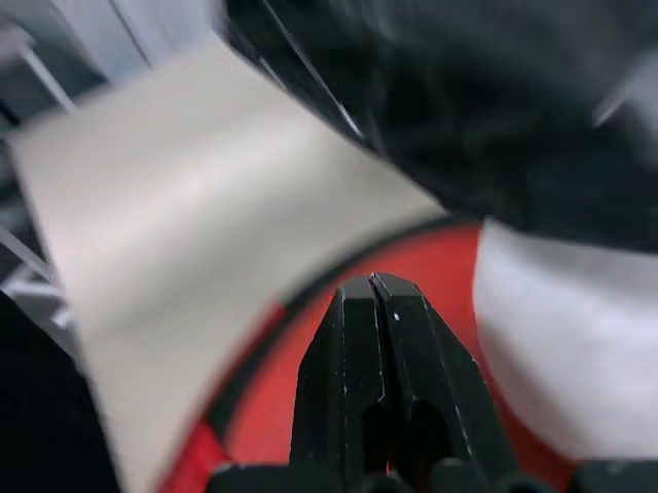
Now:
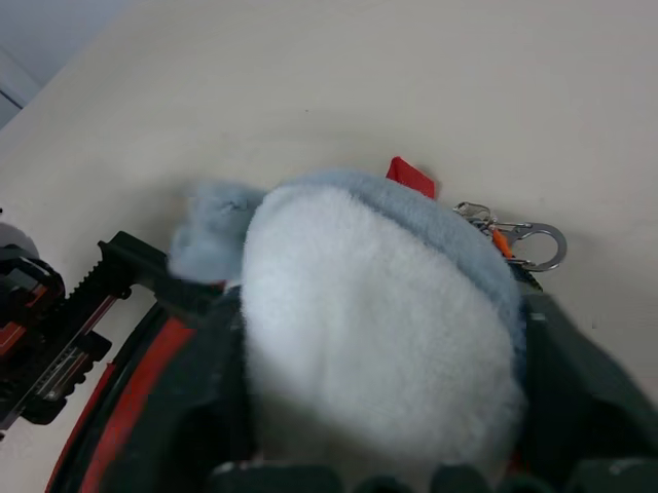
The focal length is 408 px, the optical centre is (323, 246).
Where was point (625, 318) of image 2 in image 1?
out of view
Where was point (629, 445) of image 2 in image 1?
on the gripper
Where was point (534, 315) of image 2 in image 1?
on the gripper
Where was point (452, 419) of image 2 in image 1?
out of view
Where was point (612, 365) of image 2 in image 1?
on the gripper
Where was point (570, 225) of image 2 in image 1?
out of view
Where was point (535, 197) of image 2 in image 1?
out of view
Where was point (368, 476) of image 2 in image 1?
on the gripper
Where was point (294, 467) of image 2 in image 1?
on the gripper
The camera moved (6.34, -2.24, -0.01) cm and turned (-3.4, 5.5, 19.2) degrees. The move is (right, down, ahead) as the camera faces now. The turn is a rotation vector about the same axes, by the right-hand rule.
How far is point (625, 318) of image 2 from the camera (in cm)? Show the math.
In image 1: out of view, so can't triangulate
Depth by eye ≈ 11.5 cm
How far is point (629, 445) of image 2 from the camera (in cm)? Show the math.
In image 1: it moves with the camera, so can't triangulate
Depth by eye ≈ 6.1 cm
